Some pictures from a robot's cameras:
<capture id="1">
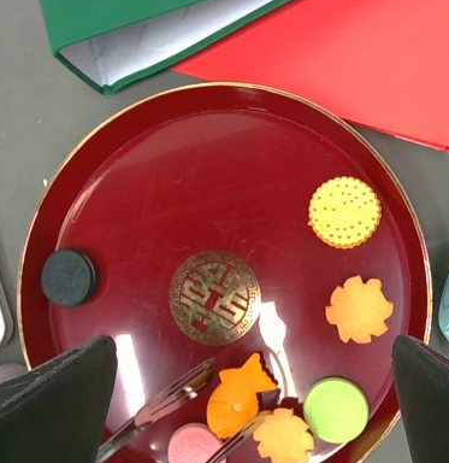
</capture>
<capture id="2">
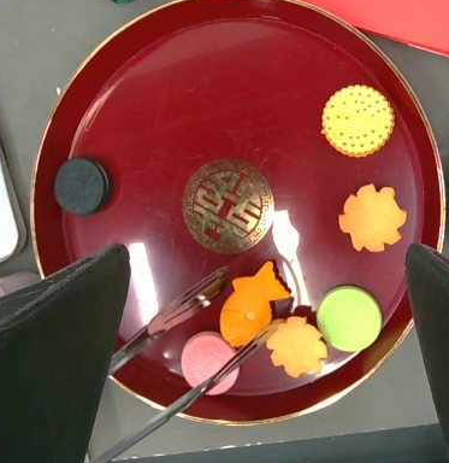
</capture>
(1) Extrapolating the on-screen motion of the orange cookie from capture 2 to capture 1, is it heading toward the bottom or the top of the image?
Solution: the bottom
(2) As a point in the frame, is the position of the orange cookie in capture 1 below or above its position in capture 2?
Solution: below
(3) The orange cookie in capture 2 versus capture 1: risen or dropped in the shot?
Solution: risen
